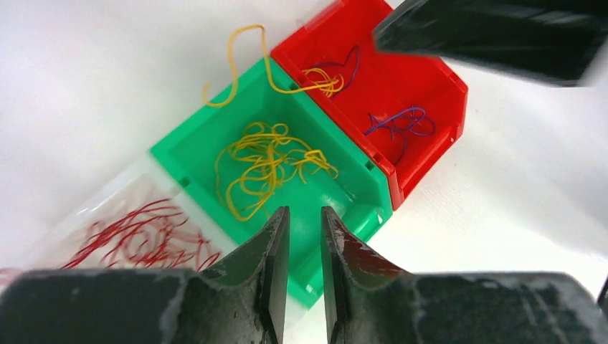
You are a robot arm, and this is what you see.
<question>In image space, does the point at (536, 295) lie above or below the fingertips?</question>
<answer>Below.</answer>
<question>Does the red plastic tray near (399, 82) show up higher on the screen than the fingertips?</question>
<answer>Yes.</answer>
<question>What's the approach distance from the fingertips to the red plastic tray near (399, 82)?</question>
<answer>202 mm.</answer>
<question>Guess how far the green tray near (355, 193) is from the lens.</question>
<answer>302 mm.</answer>
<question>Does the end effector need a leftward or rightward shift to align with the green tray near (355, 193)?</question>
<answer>Right.</answer>
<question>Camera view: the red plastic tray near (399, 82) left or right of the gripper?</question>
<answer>Right.</answer>
